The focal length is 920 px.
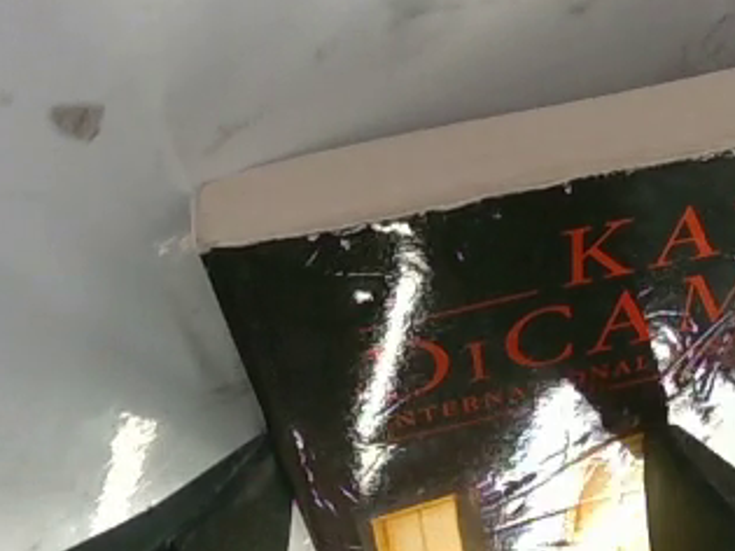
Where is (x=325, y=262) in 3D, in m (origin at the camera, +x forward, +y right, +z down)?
(0.115, -0.005, -0.001)

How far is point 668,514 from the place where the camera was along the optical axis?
0.122 meters

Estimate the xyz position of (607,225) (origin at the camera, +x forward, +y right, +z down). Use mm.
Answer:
(115, 31, -6)

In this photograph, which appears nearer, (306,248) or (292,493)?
(306,248)

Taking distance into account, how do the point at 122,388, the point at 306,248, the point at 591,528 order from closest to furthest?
the point at 306,248
the point at 122,388
the point at 591,528

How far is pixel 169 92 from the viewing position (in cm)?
11.1

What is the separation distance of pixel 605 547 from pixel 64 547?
0.092 meters

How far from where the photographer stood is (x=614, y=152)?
0.369ft

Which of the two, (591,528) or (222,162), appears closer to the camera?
(222,162)

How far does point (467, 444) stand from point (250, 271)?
4.6 cm

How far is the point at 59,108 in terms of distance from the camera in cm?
10.8

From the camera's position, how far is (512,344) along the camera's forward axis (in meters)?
0.126

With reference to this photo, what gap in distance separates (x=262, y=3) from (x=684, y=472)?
7.8 cm

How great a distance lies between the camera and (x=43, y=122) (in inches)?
4.25

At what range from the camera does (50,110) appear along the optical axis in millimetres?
107

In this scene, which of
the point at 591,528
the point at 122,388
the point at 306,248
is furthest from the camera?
the point at 591,528

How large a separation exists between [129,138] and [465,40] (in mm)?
43

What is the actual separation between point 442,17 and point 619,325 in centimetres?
4.8

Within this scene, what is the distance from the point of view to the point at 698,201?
0.372 feet

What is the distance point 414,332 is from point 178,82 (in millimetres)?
43

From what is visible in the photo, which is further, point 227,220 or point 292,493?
point 292,493

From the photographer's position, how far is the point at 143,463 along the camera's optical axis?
0.144 m

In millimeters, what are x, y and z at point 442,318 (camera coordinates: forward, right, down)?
(122, 10, 6)
